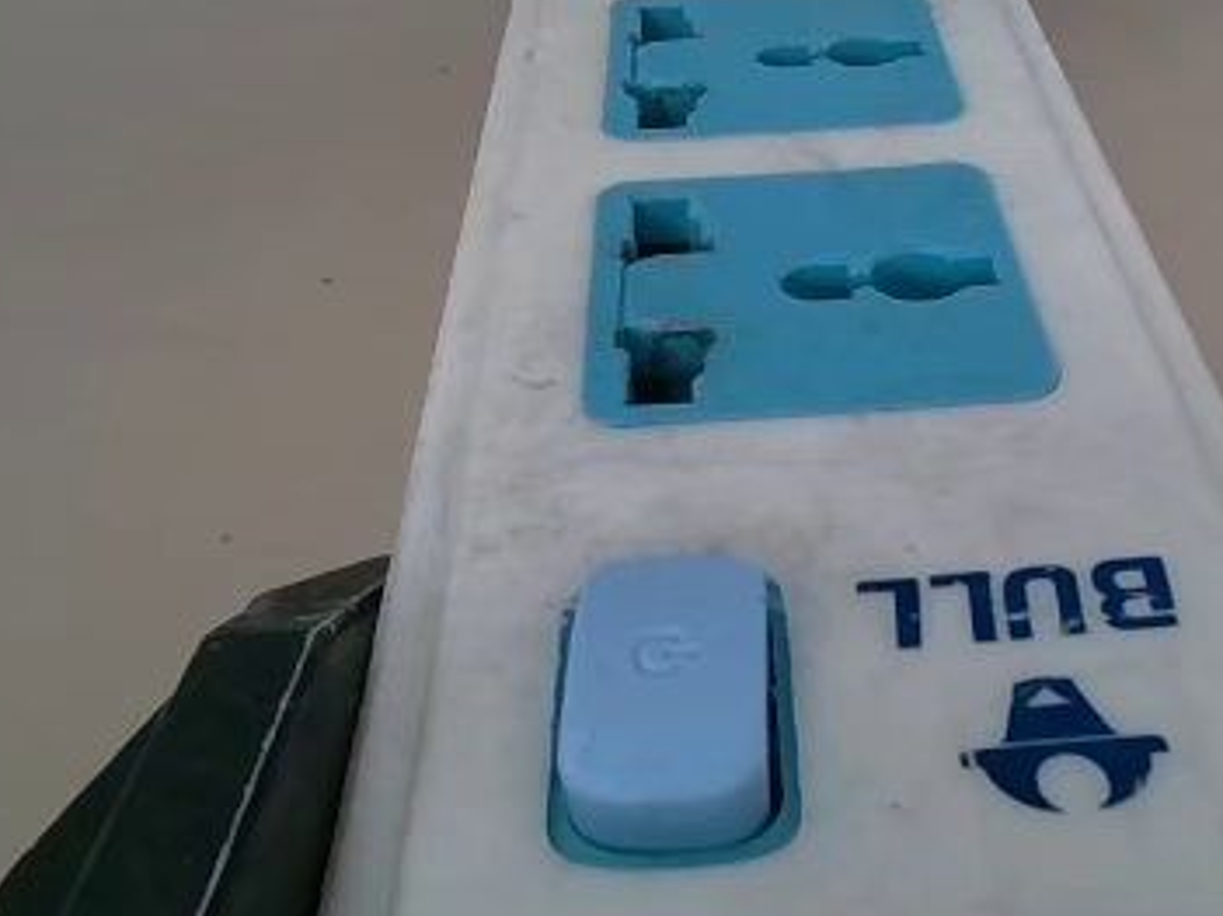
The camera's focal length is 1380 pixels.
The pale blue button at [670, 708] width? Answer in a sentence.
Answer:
Edge to edge, the pale blue button at [670, 708] spans 0.010 meters.
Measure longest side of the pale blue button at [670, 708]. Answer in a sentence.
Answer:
Judging from the image, the pale blue button at [670, 708] is about 0.016 meters long.
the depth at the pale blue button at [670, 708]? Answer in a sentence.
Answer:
The pale blue button at [670, 708] is at a depth of 0.068 meters.
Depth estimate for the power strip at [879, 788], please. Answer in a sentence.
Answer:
The camera sees the power strip at [879, 788] at a depth of 0.069 meters.
